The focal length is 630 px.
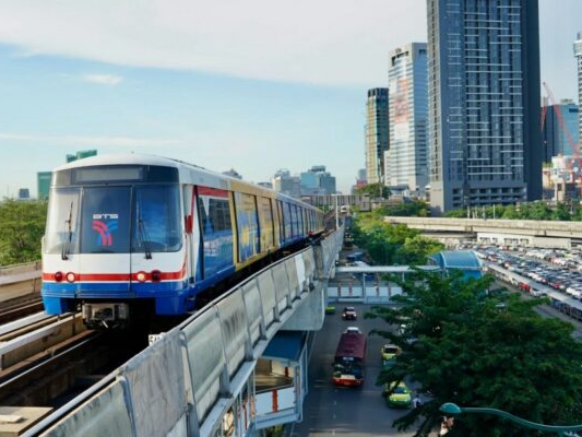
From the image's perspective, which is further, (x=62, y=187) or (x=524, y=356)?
(x=524, y=356)

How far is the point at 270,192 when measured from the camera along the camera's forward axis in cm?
2115

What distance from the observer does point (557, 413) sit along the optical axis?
1240 centimetres

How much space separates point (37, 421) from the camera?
218 inches

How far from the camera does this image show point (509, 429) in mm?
12303

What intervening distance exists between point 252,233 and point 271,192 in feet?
14.1

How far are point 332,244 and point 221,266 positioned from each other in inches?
697

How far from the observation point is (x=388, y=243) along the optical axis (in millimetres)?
64970

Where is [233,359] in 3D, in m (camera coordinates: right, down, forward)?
(-0.82, 2.00, 8.91)

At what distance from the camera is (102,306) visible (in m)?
10.5

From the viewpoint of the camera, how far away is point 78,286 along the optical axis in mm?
10370

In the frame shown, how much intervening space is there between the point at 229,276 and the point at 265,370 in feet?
14.7

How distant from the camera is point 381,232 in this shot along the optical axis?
7890cm

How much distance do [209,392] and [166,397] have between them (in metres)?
1.84

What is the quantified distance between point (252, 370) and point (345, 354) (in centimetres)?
2487

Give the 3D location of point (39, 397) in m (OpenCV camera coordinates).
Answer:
(-3.22, 2.29, 8.10)

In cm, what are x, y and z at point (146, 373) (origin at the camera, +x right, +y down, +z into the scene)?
(-121, 130, 532)

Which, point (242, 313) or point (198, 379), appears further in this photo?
point (242, 313)

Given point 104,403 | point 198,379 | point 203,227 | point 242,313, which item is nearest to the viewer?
point 104,403

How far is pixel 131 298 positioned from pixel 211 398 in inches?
132

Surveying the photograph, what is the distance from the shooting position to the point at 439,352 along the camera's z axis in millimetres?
13751

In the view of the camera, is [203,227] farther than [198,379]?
Yes

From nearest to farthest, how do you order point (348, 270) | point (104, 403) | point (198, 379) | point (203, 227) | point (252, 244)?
point (104, 403), point (198, 379), point (203, 227), point (252, 244), point (348, 270)
